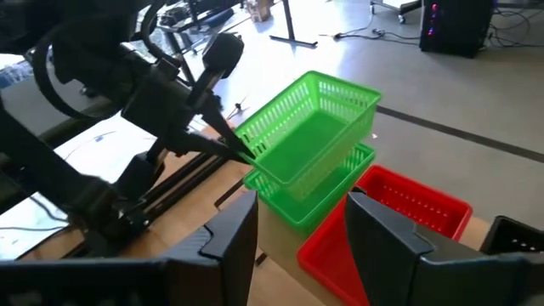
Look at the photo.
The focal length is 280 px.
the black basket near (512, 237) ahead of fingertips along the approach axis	12.3 centimeters
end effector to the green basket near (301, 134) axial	25.9 centimeters
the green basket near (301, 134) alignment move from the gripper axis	right 2.2 centimeters, then down 5.0 centimeters
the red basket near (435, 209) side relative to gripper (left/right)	right
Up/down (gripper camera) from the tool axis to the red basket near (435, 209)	down
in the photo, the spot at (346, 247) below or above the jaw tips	below
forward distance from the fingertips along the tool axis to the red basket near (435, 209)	17.0 centimeters
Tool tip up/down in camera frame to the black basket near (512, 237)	down
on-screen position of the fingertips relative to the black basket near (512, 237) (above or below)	above
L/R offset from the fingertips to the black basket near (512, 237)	right 21.8 centimeters
